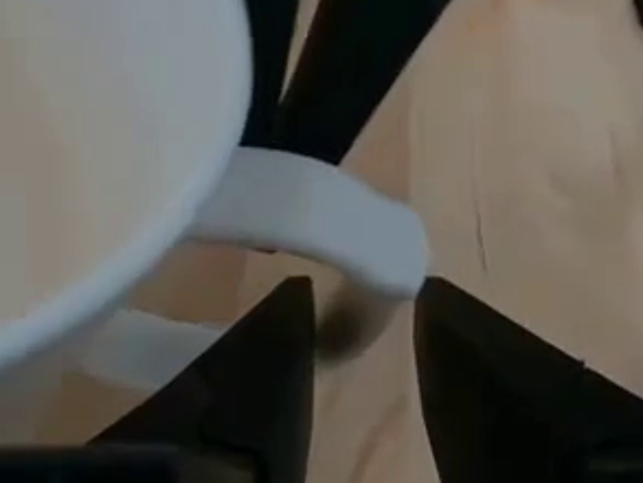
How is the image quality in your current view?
Dim and somewhat blurry.

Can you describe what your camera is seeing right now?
I see part of a white mug-like cup from above, with its handle between or close to my two black gripper fingers. Beneath it is a light wood-grain surface. Dark, bar-like shapes extend in from the top of the view, but I can't tell what they are.

For this photo, is the point at 600,337 or the point at 312,473 closer to the camera? Format: JSON
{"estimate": "point at 312,473"}

camera to the handle at pixel 378,266 distance pls
In inches, please. Format: JSON
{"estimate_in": 3.4}

